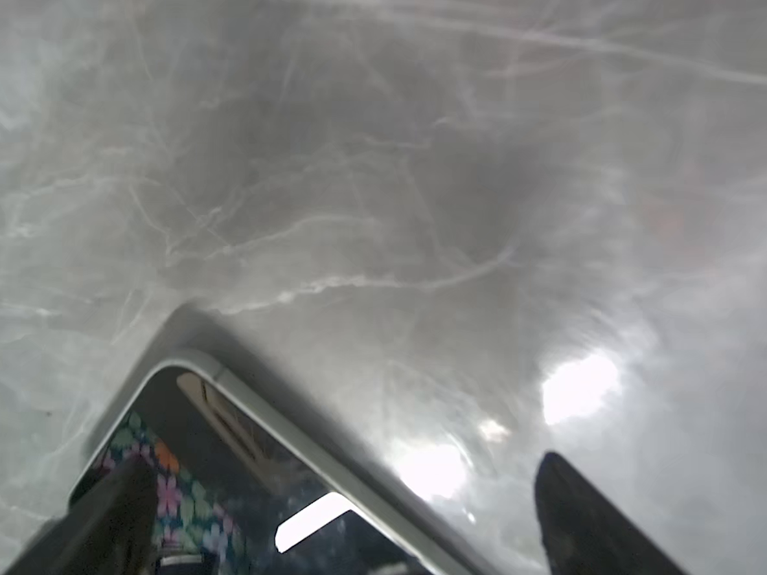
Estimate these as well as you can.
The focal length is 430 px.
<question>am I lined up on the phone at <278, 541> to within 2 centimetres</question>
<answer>nope</answer>
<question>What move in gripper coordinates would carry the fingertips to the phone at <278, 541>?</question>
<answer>left 1.6 centimetres; down 4.6 centimetres; forward 1.3 centimetres</answer>
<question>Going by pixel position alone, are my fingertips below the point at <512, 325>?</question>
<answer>yep</answer>
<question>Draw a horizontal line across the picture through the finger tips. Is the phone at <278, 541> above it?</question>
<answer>nope</answer>
